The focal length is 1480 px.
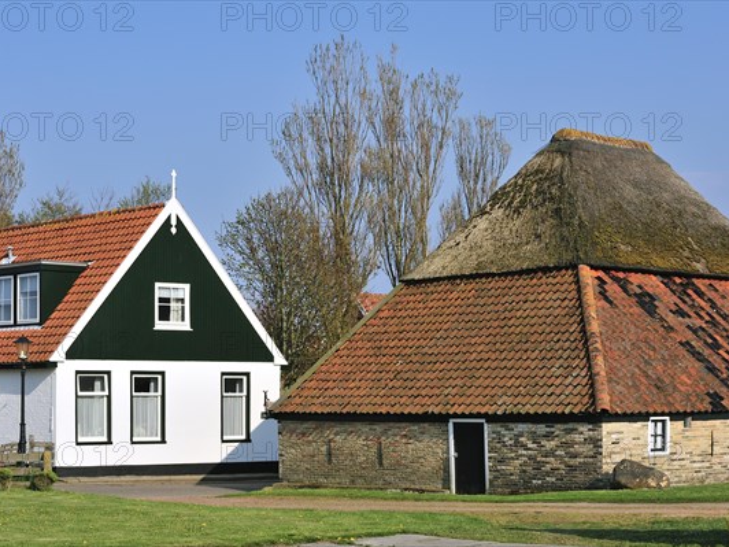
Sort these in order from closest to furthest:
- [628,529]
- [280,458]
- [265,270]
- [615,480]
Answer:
[628,529]
[615,480]
[280,458]
[265,270]

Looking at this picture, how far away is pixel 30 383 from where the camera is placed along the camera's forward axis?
40754 mm

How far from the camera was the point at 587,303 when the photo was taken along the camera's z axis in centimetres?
3597

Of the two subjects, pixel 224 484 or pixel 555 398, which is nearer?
pixel 555 398

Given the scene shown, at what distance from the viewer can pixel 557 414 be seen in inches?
1319

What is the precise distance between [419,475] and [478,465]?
1659 mm

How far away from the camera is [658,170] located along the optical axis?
43.7 meters

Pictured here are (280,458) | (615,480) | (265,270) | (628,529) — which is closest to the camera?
(628,529)

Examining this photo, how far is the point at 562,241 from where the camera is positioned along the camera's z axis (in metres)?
38.2

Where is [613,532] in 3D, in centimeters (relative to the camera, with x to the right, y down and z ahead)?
(384, 400, 2292)

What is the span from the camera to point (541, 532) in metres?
23.4

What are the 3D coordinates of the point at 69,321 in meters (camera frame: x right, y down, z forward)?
(-8.15, 1.32, 40.85)

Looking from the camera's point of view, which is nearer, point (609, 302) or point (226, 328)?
point (609, 302)

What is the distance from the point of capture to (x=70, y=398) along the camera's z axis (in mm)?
40293

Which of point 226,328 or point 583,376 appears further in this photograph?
point 226,328

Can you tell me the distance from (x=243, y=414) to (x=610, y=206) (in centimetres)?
1296

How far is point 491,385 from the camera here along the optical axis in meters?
35.6

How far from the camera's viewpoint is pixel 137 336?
138ft

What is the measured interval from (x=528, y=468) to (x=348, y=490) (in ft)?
15.4

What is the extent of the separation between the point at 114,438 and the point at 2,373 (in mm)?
3671

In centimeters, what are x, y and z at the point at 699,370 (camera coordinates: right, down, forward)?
(818, 238, 3627)

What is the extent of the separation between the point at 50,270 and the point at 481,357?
13184mm

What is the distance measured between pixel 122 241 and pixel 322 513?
56.8ft
